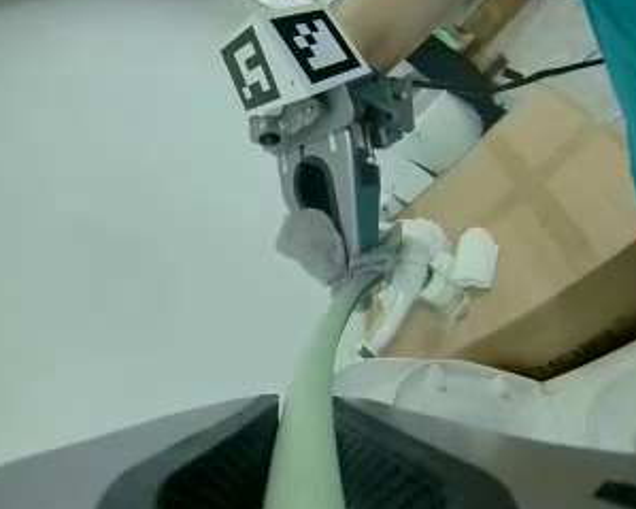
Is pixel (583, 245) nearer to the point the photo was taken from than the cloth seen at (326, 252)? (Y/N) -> N.
